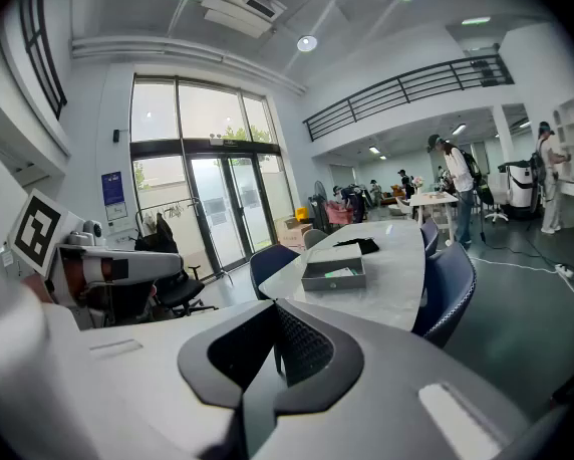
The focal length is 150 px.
How far back from the lens is the spot at pixel (x=331, y=122) in m? Round it. Number only.

3.8

If I'm looking through this camera, how far away is the spot at pixel (x=203, y=246) in m? Round it. Number only.

2.5

Looking at this photo, is the spot at pixel (x=287, y=168) farther from the camera than the spot at pixel (x=184, y=129)?

yes

